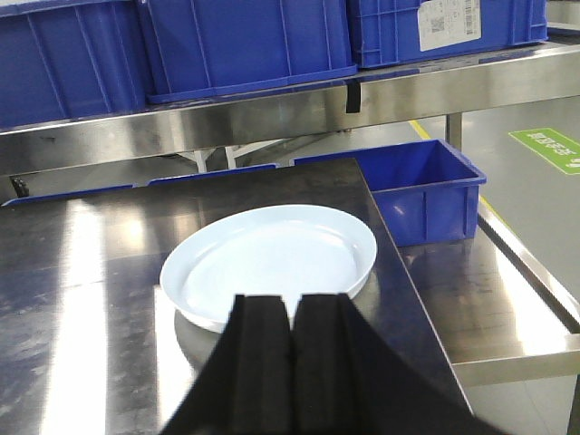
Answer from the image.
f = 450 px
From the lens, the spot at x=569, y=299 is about 89 cm away.
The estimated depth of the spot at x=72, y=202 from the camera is 63 cm.
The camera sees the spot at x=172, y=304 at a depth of 34 cm.
